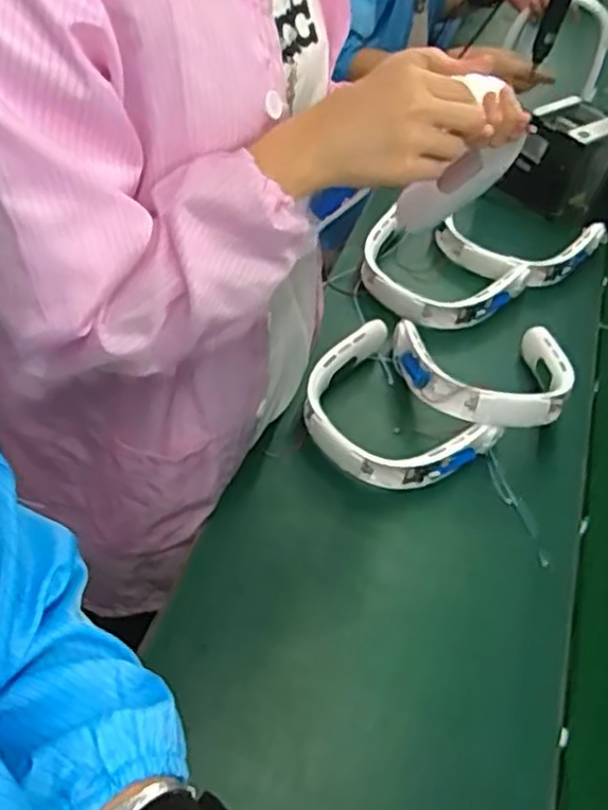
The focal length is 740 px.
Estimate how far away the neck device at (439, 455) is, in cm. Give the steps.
Edges: (322, 355), (453, 473)
Actual size: about 22.2 cm
Size in the image = sqrt((453 - 322)^2 + (473 - 355)^2) = 176 px
Depth = focal length * actual size / size in the image = 740 * 22.2 / 176 = 93.3 cm
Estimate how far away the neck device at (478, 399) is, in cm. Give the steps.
Edges: (394, 367), (575, 375)
Actual size: about 23.5 cm
Size in the image = sqrt((575 - 394)^2 + (375 - 367)^2) = 181 px
Depth = focal length * actual size / size in the image = 740 * 23.5 / 181 = 96.1 cm
